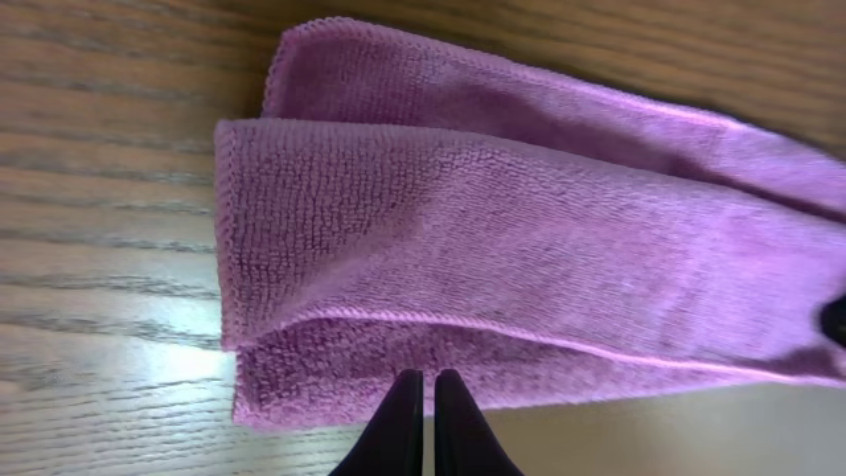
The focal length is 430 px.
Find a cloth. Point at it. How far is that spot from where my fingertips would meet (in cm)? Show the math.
Where the fingertips would meet: pixel (422, 390), depth ~ 9.5 cm
Cloth: pixel (536, 230), depth ~ 14.7 cm
Forward = object depth - fingertip depth = 14.7 - 9.5 = 5.2 cm
Right of the fingertips ~ 3.8 cm
Down from the fingertips ~ -3.6 cm
Straight-line distance = sqrt(forward**2 + right**2 + down**2) = sqrt(5.2**2 + 3.8**2 + (-3.6)**2) = 7.4 cm
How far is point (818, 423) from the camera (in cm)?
26.3
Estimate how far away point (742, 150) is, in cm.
17.5
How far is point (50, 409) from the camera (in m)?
0.127
